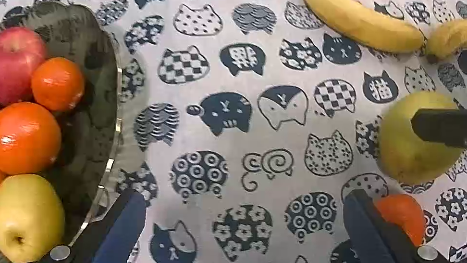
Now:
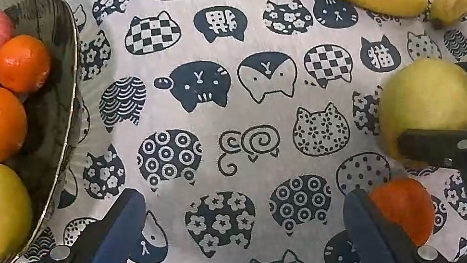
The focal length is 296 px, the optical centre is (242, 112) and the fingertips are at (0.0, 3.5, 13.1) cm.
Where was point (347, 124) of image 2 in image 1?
[351, 149]
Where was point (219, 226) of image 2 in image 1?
[241, 234]
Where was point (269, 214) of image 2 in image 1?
[284, 225]
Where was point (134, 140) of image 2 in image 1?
[168, 159]
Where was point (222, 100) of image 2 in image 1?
[245, 127]
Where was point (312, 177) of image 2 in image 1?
[320, 193]
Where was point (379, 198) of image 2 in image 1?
[380, 207]
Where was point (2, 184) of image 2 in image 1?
[41, 194]
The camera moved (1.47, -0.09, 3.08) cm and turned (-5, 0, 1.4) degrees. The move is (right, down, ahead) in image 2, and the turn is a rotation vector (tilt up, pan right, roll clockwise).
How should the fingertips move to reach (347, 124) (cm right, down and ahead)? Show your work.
Match in image 1: (351, 149)
Lens distortion: small
With the camera's turn undone = (351, 149) rotated by (5, 0, -1.4) degrees = (351, 120)
Shift in x = 351 − 347 = 4 px, too small to triangulate
Estimated depth ≈ 19.9 cm
Right of the camera ≈ 7.4 cm
Down from the camera ≈ 0.9 cm
From the fingertips = (right, down, depth) − fingertips = (7.4, 0.9, 19.9) − (0.0, 3.5, 13.1) = (7.4, -2.6, 6.8) cm
Would the fingertips close on that exact spot? no
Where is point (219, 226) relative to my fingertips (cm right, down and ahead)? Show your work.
Match in image 1: (241, 234)
Lens distortion: small
With the camera's turn undone = (241, 234) rotated by (5, 0, -1.4) degrees = (244, 205)
Shift in x = 244 − 219 = 25 px
Pixels from centre = 244 − 242 = 2 px
Depth = (focal length × move right − pixels from centre × move ahead) / shift = (296 × 1.47 − 2 × 3.08) / 25 = (435.12 − 6.16) / 25 = 428.96 / 25 = 17.2 cm
Right of the camera ≈ -1.4 cm
Down from the camera ≈ 7.0 cm
From the fingertips = (right, down, depth) − fingertips = (-1.4, 7.0, 17.2) − (0.0, 3.5, 13.1) = (-1.4, 3.5, 4.1) cm
Would the fingertips close on that exact spot? no
